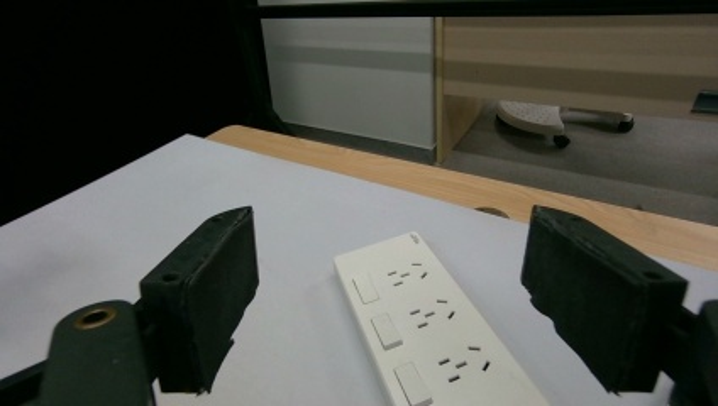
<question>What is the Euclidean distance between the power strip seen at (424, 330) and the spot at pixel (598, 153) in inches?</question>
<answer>67 inches</answer>
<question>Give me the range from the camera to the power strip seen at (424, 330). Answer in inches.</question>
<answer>10 inches</answer>
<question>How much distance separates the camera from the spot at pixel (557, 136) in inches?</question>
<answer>65 inches</answer>
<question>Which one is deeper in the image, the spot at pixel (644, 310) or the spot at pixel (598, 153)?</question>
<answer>The spot at pixel (598, 153)</answer>
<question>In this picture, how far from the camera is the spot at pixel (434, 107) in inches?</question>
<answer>60 inches</answer>
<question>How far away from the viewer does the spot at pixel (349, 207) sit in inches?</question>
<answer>17 inches</answer>
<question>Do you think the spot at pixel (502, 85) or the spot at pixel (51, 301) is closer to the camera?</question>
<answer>The spot at pixel (51, 301)</answer>
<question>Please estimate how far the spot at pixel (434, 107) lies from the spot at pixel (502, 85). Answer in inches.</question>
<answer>11 inches</answer>
